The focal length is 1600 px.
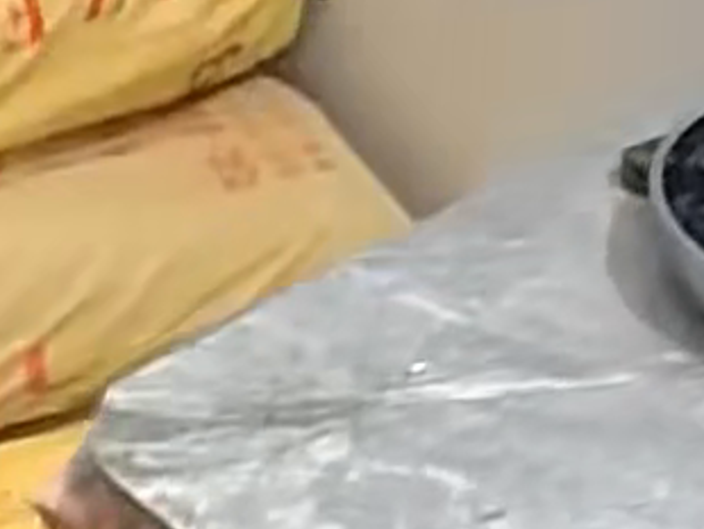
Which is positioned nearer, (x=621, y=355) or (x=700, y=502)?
(x=700, y=502)

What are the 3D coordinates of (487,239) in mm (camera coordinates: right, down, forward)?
(43, -8, 511)

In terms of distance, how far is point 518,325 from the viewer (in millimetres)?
471

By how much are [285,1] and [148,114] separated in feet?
0.486

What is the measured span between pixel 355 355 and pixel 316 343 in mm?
13

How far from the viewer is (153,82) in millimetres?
1312

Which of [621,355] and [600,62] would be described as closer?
[621,355]

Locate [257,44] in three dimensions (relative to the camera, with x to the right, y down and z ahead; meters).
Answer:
(-0.080, -0.188, 1.368)

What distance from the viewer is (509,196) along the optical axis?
0.531 m

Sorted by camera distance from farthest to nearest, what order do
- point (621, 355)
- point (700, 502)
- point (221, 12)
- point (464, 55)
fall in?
point (464, 55), point (221, 12), point (621, 355), point (700, 502)

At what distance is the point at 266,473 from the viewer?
42.1 centimetres

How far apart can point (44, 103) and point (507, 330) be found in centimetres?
78.7

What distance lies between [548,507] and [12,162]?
2.827 feet

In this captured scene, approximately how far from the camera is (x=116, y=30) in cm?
123.8

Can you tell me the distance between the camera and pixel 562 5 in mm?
1397

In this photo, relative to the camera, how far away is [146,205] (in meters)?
1.258

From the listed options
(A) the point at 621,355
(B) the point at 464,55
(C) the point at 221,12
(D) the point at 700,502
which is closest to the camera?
(D) the point at 700,502

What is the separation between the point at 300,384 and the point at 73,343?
2.583 feet

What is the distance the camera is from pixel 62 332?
1.214 meters

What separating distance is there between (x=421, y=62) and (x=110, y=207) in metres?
0.365

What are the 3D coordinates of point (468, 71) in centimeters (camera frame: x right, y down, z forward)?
(10.8, -17.9, 147.5)

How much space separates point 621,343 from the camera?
46.2cm
